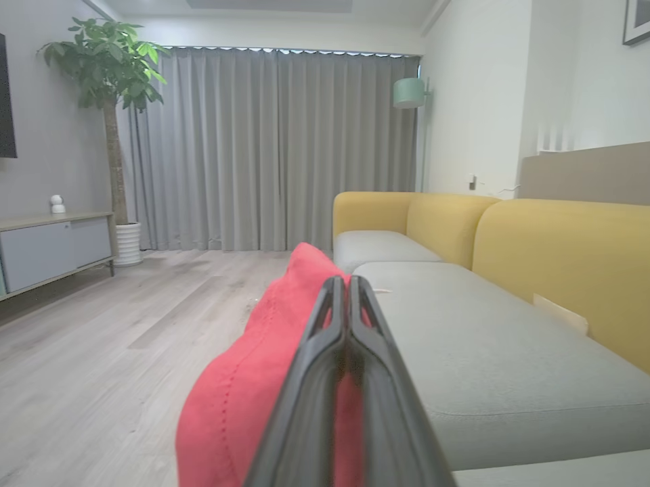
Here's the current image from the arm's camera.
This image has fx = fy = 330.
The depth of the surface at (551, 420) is 1.7 feet.
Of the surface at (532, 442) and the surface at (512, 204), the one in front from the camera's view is the surface at (532, 442).
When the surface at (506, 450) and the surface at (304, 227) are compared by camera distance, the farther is the surface at (304, 227).
